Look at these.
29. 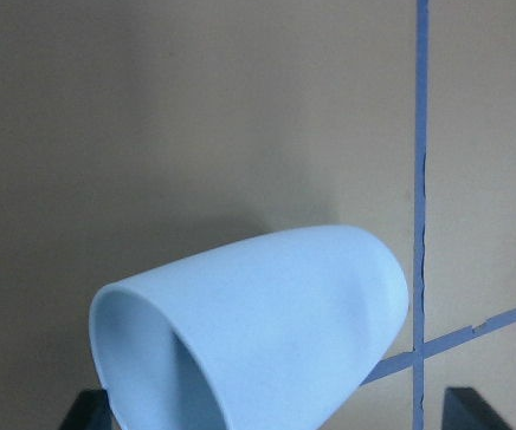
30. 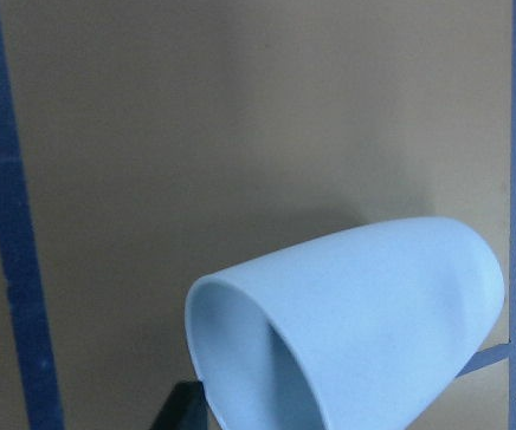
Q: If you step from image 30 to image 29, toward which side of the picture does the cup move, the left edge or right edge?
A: left edge
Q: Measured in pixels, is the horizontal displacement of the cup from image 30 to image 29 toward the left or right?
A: left
